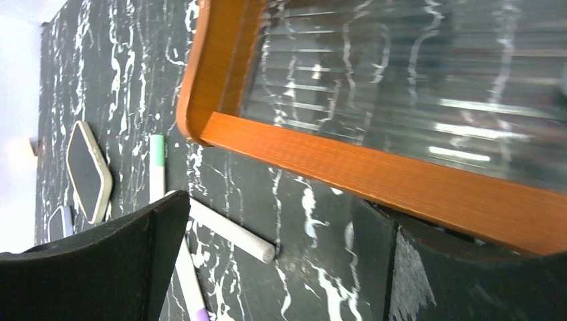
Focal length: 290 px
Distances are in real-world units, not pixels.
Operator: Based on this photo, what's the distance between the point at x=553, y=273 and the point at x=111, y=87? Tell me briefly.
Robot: It's about 43.1 cm.
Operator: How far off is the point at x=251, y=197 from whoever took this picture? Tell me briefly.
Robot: It's roughly 20.3 cm from the lens.
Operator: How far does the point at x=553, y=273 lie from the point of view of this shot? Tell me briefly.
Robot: The point at x=553, y=273 sits about 4.3 cm away.
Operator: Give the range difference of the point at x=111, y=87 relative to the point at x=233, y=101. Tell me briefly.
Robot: About 17.4 cm further away.
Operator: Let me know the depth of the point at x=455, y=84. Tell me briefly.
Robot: Around 12.3 cm.
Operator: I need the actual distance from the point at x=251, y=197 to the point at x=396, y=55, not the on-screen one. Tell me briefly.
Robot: Looks like 12.5 cm.
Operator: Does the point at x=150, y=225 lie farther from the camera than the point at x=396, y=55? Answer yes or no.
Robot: No.
